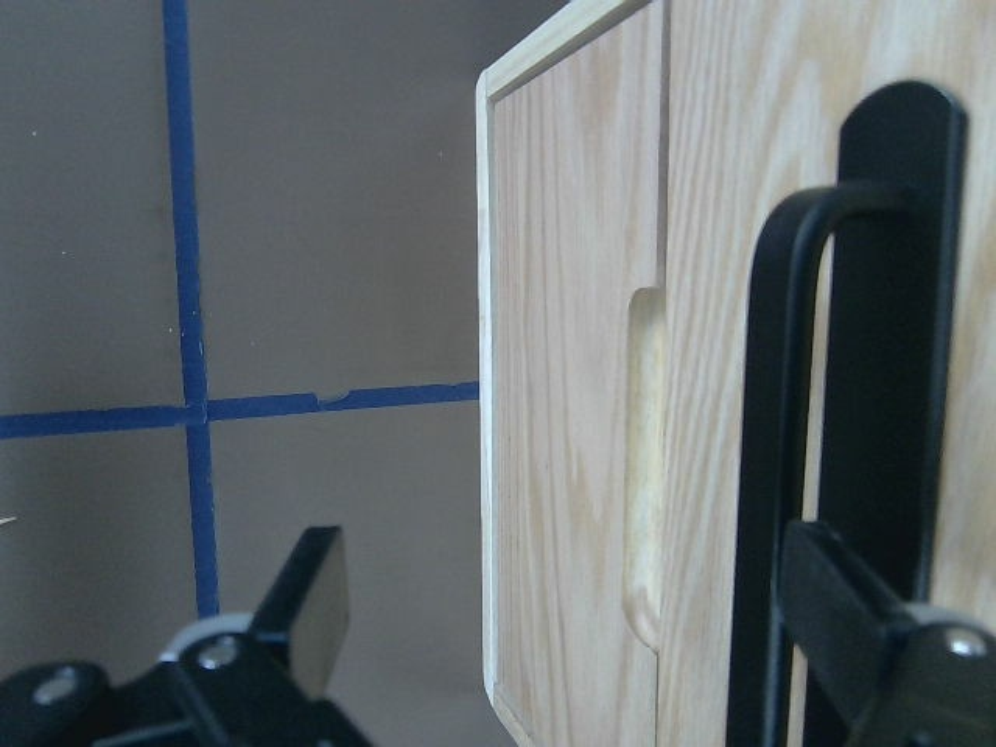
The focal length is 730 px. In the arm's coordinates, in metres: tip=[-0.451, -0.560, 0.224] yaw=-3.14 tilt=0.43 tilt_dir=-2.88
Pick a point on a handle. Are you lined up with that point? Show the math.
Handle: at (782, 469)
Spot straight below the gripper: (362, 410)
Error right in the image ≈ 0.035 m
Error up in the image ≈ 0.020 m (as if seen from straight overhead; perspective puts the point's pixel below the landing spot)
Image right, in the arm's axes = (cos(yaw), sin(yaw)) = (cos(-3.14), sin(-3.14)) = (-1.000, -0.002)
Image up, in the arm's axes = (-sin(yaw), cos(yaw)) = (0.002, -1.000)
Move = error right × image right + error up × image up = 0.035 × (-1.000, -0.002) + 0.020 × (0.002, -1.000) = (-0.035, -0.020) m
Goal = tip + move = (-0.451, -0.560) + (-0.035, -0.020) = (-0.486, -0.580) m
Length of the move = √((-0.035)² + (-0.020)²) = 0.040 m
Lined up (within 0.02 m)? 0.040 ≥ 0.02, so no
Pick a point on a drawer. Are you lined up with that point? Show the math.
Drawer: at (708, 234)
Spot straight below the gripper: (362, 410)
Error right in the image ≈ 0.064 m
Error up in the image ≈ 0.072 m
Image right, in the arm's axes = (cos(yaw), sin(yaw)) = (cos(-3.14), sin(-3.14)) = (-1.000, -0.002)
Image up, in the arm's axes = (-sin(yaw), cos(yaw)) = (0.002, -1.000)
Move = error right × image right + error up × image up = 0.064 × (-1.000, -0.002) + 0.072 × (0.002, -1.000) = (-0.064, -0.072) m
Goal = tip + move = (-0.451, -0.560) + (-0.064, -0.072) = (-0.515, -0.632) m
Length of the move = √((-0.064)² + (-0.072)²) = 0.096 m
Lined up (within 0.02 m)? 0.096 ≥ 0.02, so no
